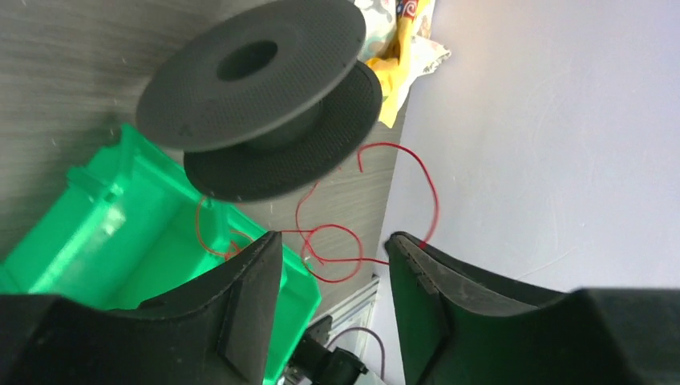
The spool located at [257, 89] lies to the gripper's left.
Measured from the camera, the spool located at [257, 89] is 24.3 cm away.
